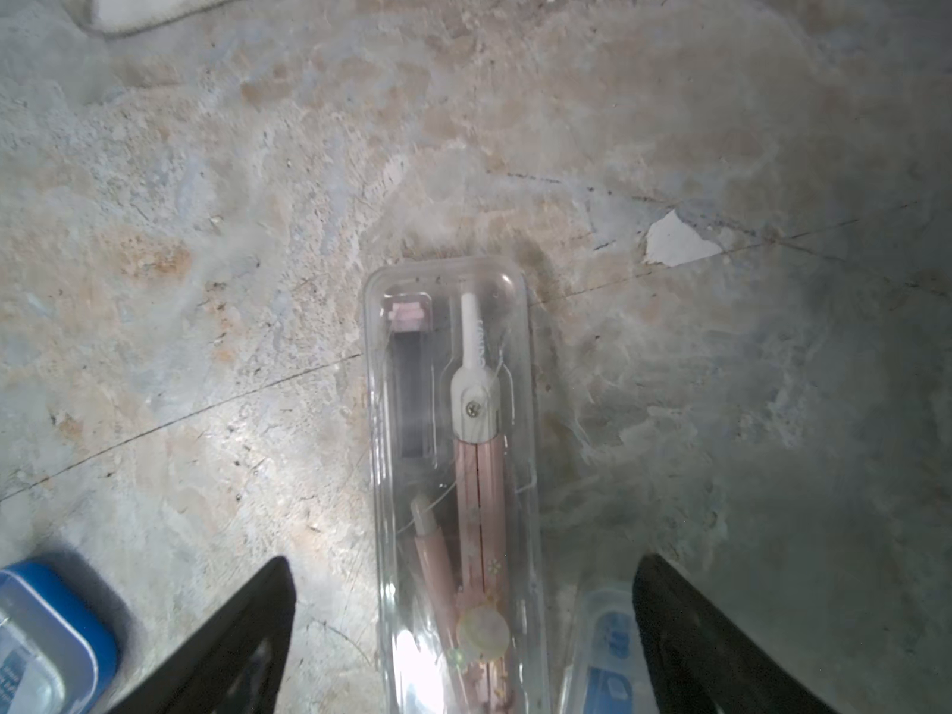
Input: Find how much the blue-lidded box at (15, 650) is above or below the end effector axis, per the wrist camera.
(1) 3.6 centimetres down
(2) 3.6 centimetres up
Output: 1
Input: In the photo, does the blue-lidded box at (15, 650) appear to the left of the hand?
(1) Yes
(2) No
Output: 1
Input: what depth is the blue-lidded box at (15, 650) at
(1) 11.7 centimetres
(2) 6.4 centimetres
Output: 1
